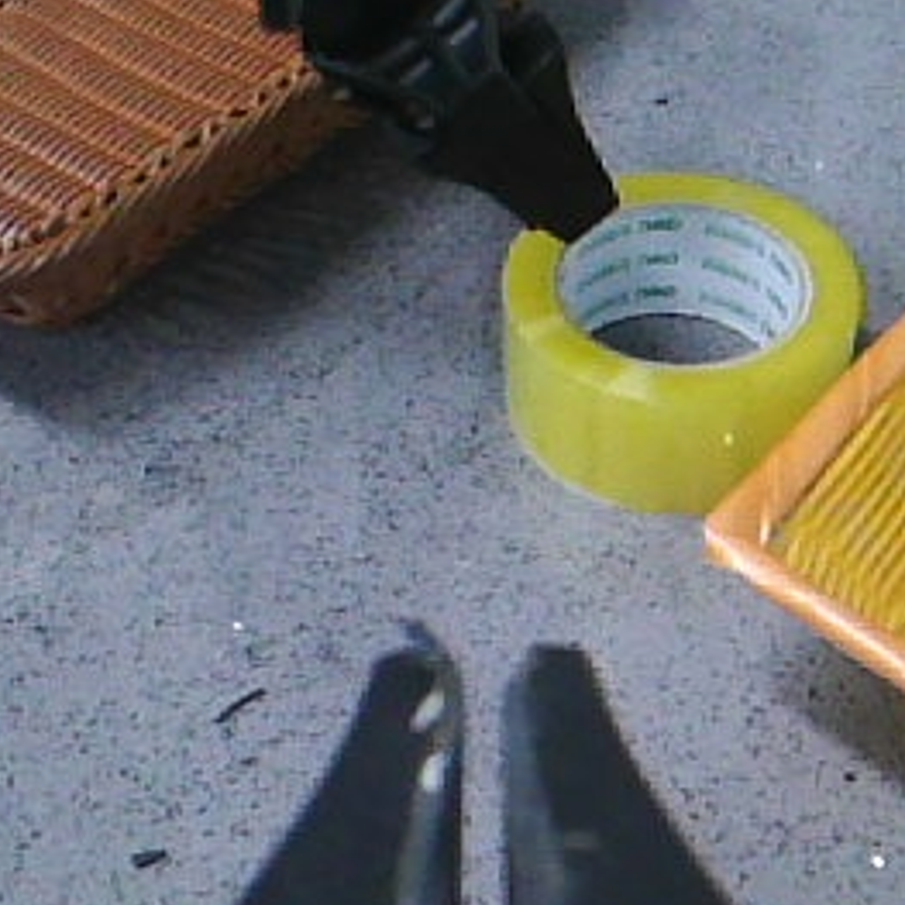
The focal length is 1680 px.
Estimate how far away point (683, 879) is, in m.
0.083
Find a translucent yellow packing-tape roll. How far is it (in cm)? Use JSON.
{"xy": [648, 435], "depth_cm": 49.8}
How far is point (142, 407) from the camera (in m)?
0.554
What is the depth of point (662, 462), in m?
0.502
